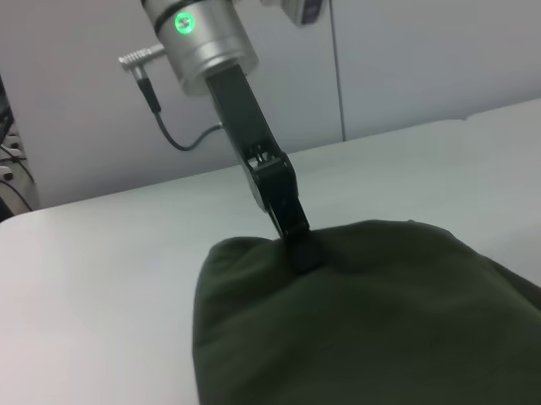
- lens-to-surface at x=374, y=82 distance: 80.9 centimeters
- the surface at x=514, y=302 vs the surface at x=322, y=176 closest: the surface at x=514, y=302
- camera range to the surface at x=110, y=233: 62.7 centimeters
- the surface at x=455, y=111 distance from lens: 84.8 centimeters
- the surface at x=139, y=122 depth: 77.0 centimeters
- the surface at x=275, y=102 distance from lens: 79.1 centimeters
- estimated 3D distance, the surface at x=110, y=233 to the surface at x=322, y=176: 24.0 centimeters
